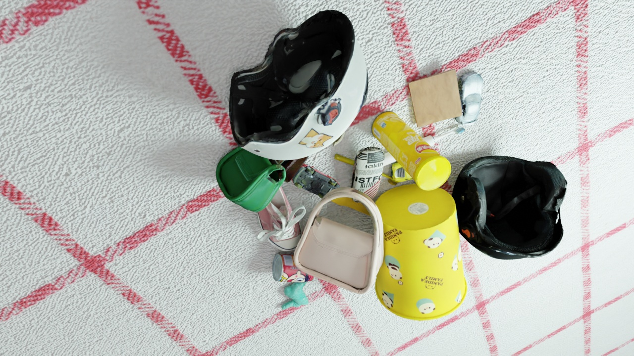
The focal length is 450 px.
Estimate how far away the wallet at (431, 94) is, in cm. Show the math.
Opposite edges: (412, 104), (459, 92)
Physical size across the view ≈ 10.4 cm
Apparent size = √((459 − 412)² + (104 − 92)²) = 49 px
Depth = focal length × physical size / apparent size = 450 × 10.4 / 49 = 95.5 cm
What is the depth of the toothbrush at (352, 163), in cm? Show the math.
Opposite edges: (334, 155), (396, 183)
Physical size across the view ≈ 15.6 cm
Apparent size = √((396 − 334)² + (183 − 155)²) = 68 px
Depth = focal length × physical size / apparent size = 450 × 15.6 / 68 = 103.2 cm
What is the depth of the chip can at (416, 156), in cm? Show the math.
Opposite edges: (376, 116), (444, 183)
Physical size across the view ≈ 19.1 cm
Apparent size = √((444 − 376)² + (183 − 116)²) = 95 px
Depth = focal length × physical size / apparent size = 450 × 19.1 / 95 = 90.5 cm
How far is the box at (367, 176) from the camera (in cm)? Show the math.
Opposite edges: (376, 147), (369, 197)
Physical size across the view ≈ 11.2 cm
Apparent size = √((376 − 369)² + (197 − 147)²) = 50 px
Depth = focal length × physical size / apparent size = 450 × 11.2 / 50 = 100.8 cm
